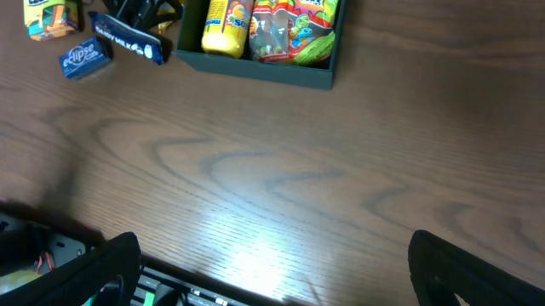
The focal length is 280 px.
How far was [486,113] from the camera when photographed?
348mm

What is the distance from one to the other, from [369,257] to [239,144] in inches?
9.29

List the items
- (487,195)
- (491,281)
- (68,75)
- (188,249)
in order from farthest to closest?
(68,75) → (188,249) → (487,195) → (491,281)

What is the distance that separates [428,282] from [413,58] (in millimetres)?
358

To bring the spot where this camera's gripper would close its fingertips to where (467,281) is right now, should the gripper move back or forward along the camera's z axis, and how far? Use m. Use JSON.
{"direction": "back", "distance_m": 0.027}

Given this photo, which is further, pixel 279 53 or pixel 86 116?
pixel 86 116

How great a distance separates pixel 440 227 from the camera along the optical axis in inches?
13.87

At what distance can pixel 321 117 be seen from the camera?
38.6 centimetres

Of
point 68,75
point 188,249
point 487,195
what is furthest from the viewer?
point 68,75

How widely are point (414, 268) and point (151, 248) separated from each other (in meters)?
0.420

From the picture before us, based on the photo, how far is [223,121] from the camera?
41.1 centimetres

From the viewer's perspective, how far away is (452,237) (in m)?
0.349

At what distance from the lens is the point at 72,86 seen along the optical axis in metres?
0.462

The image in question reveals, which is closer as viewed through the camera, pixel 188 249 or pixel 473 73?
pixel 473 73

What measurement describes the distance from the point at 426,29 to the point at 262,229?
0.353m

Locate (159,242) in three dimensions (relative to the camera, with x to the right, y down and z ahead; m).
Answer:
(-0.169, 0.140, 0.423)

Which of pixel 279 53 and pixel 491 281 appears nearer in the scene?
pixel 491 281

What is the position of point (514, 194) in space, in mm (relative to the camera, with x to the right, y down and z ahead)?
(303, 53, 339)

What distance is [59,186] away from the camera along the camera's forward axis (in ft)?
1.508

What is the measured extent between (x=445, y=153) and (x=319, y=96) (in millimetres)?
180

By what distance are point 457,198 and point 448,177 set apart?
29mm

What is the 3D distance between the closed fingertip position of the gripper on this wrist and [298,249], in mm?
309

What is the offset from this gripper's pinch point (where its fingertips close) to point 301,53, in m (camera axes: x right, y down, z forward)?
(0.040, -0.158, 0.251)

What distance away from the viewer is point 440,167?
1.166ft

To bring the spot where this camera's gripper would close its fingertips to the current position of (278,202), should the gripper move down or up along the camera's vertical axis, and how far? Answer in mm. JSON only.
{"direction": "down", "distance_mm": 37}

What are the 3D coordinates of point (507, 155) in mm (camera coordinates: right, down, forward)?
(296, 4, 342)

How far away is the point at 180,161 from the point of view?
0.421 m
